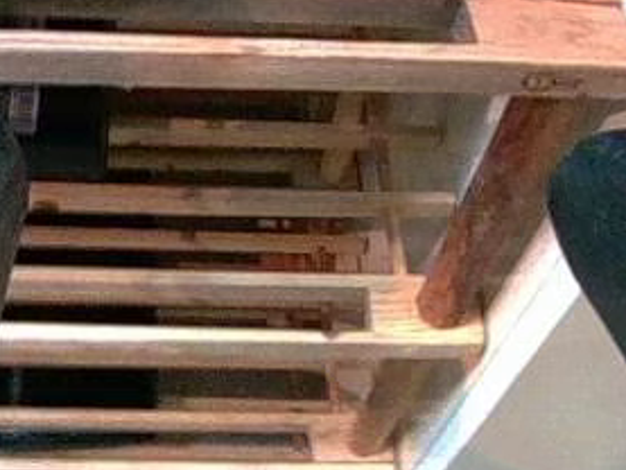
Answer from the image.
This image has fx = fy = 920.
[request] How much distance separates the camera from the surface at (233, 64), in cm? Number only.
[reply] 28.6
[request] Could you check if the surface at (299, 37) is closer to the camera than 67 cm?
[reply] yes
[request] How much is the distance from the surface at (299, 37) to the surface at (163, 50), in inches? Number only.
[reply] 1.9
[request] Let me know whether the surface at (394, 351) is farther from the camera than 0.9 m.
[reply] no
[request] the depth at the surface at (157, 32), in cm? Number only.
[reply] 29.1
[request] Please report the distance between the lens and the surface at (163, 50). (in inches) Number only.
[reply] 11.2
